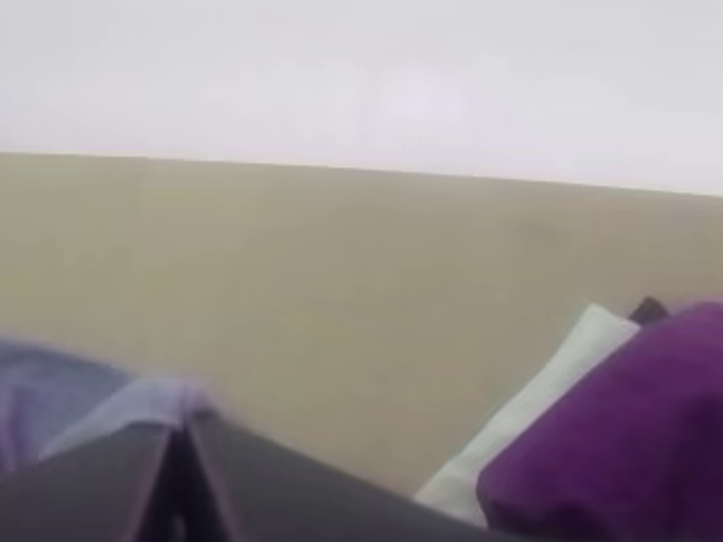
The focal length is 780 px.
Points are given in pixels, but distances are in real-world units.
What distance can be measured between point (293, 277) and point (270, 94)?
228 mm

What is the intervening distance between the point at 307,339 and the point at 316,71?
0.260 m

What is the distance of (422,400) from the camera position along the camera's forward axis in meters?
0.457

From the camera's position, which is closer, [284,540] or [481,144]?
[284,540]

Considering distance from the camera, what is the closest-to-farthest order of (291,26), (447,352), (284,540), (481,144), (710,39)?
1. (284,540)
2. (447,352)
3. (710,39)
4. (291,26)
5. (481,144)

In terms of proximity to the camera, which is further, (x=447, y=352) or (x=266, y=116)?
(x=266, y=116)

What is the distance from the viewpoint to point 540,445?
1.110 ft

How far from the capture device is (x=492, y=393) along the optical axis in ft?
1.493

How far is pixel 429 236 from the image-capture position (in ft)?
1.691

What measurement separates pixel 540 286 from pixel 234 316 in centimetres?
19.7

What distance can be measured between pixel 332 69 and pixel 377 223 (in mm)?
175

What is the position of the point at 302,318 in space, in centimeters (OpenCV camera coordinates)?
(-3.7, 3.0, 49.3)

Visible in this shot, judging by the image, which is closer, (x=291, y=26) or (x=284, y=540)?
(x=284, y=540)

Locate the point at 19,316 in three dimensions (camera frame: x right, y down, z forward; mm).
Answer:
(-241, 34, 514)

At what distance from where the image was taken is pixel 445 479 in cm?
38.8

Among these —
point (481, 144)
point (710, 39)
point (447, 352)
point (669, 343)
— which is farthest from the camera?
point (481, 144)

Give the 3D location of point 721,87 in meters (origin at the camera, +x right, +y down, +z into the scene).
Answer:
(0.298, -0.140, 0.571)

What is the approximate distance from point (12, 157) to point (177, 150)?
7.67 inches

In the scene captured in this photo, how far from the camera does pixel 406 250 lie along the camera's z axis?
0.512 metres

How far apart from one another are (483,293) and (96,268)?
0.268 meters

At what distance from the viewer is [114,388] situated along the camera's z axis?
47.6 centimetres

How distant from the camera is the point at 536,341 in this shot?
0.469 m

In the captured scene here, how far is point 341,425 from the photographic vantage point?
45.4cm
